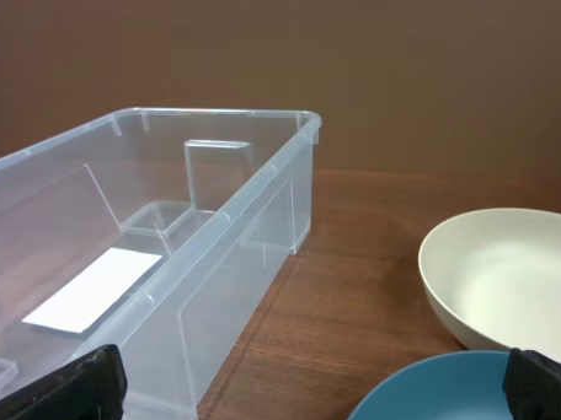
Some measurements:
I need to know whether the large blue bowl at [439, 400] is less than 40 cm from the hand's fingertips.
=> yes
